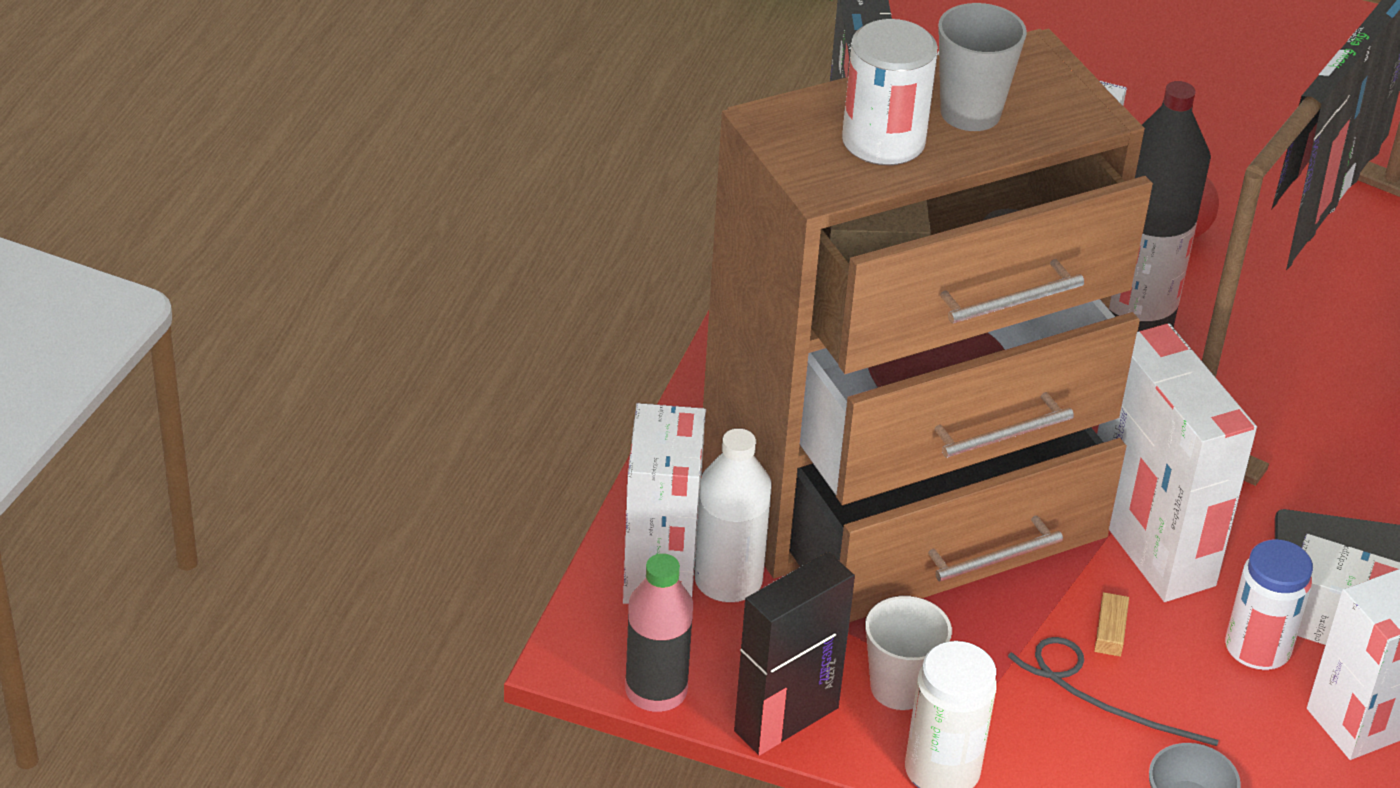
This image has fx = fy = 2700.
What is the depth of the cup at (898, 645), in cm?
249.6
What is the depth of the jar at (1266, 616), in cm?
265.9
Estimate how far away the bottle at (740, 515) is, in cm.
254.1
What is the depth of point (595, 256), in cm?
416.1
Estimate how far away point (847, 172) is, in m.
2.37
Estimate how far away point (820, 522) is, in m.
2.54
